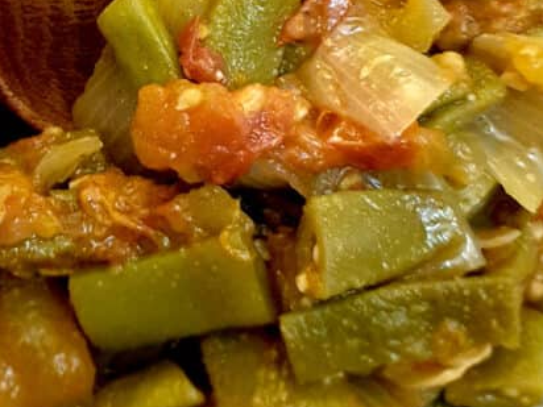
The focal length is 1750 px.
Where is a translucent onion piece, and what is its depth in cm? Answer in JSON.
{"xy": [373, 78], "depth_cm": 29.3}
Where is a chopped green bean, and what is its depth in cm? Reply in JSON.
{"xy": [401, 325], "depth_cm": 28.6}
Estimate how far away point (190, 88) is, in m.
0.290
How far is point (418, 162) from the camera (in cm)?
29.0
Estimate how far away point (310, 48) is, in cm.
30.4
